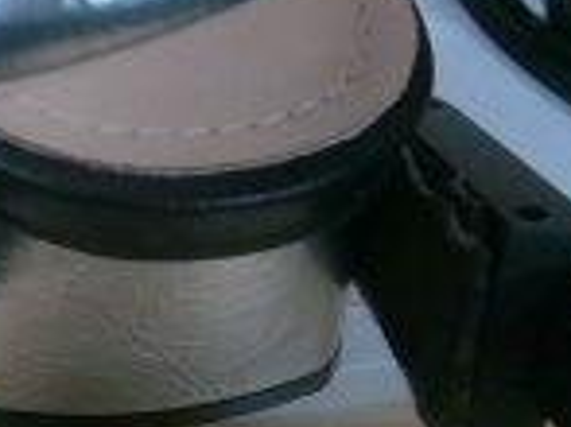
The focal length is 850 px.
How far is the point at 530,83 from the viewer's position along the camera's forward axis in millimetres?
160

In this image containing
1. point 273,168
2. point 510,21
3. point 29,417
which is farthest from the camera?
point 510,21

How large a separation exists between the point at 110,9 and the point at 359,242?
41mm

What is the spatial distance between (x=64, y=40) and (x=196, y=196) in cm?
1.5

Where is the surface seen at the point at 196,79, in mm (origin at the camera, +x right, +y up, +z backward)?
(-7, 11, -70)

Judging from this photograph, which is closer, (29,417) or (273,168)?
(273,168)

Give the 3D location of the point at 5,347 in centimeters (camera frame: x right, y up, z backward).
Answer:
(-2.7, -1.3, -8.0)

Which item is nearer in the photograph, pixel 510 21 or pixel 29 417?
pixel 29 417

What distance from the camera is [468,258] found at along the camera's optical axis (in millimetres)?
79

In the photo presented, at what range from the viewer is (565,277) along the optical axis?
79 millimetres

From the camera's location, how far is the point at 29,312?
0.248 feet

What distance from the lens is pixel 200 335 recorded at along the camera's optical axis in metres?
0.080

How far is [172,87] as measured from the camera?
6.9 centimetres

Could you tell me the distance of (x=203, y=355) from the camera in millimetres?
83

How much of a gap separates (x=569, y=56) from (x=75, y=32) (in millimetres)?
113

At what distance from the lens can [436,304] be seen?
0.084 m

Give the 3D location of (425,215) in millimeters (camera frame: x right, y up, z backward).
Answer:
(13, 0, -85)

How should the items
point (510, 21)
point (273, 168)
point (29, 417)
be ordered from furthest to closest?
1. point (510, 21)
2. point (29, 417)
3. point (273, 168)

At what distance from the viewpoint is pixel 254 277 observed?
0.248 feet

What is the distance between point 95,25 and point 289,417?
0.077 metres

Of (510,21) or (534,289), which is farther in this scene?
(510,21)

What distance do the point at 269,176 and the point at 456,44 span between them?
0.105 metres

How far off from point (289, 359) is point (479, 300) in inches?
0.84
